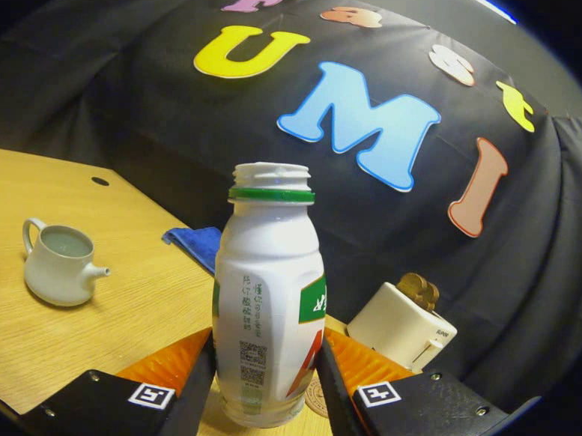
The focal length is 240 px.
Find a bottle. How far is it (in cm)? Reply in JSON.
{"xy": [270, 272], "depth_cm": 8.5}
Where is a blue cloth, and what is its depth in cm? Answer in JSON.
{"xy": [197, 242], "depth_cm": 47.1}
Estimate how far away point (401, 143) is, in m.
0.476
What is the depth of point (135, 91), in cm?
60.1
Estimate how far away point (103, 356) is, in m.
0.150
